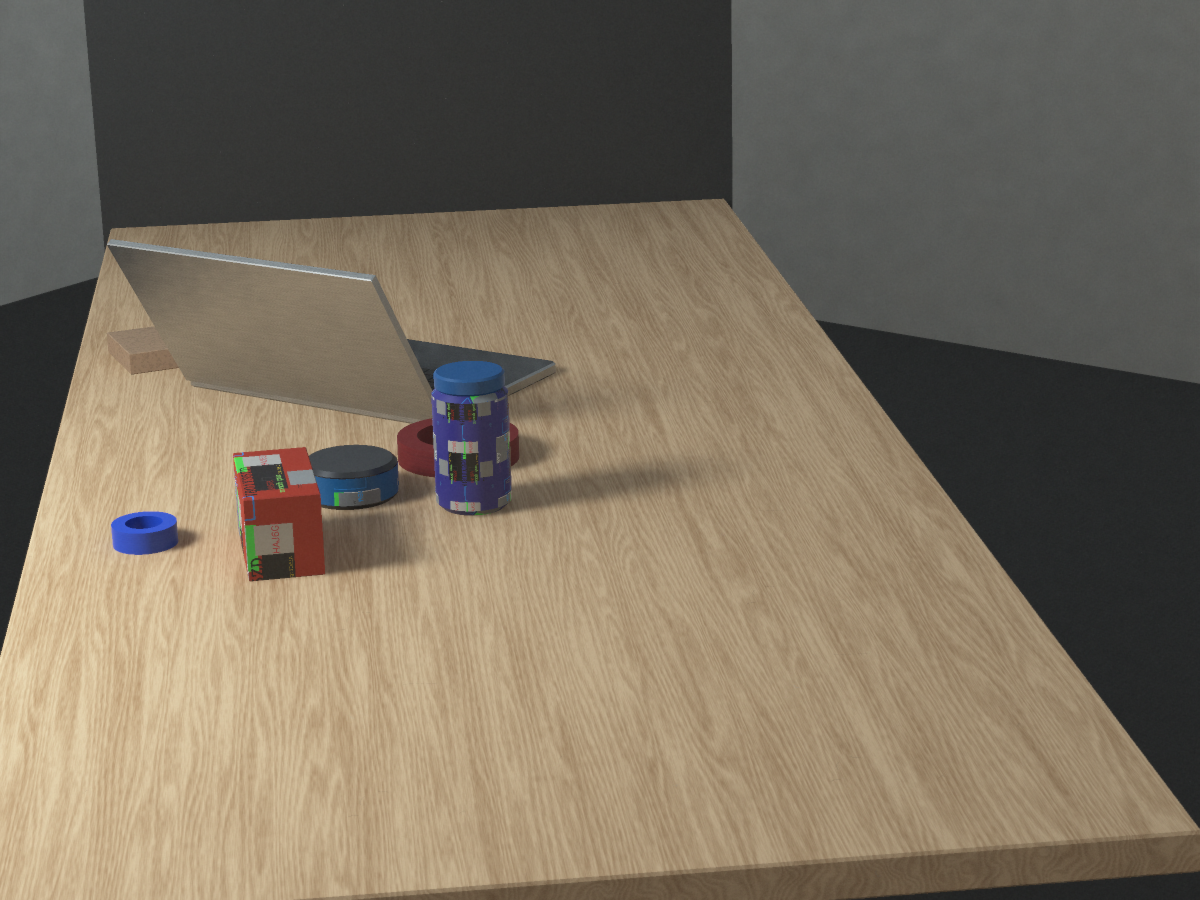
the box at <279, 514> camera range (meters):
2.08
the jar at <471, 438> camera range (meters):
2.20
point <191, 279> camera range (meters):
2.46
the can at <355, 476> camera range (meters):
2.24
